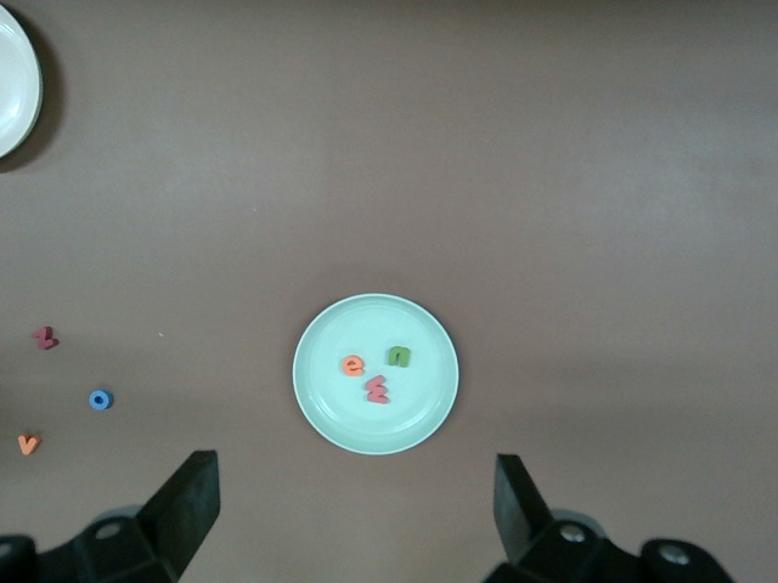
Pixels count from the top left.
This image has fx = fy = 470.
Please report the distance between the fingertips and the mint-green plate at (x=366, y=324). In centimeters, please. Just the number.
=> 41
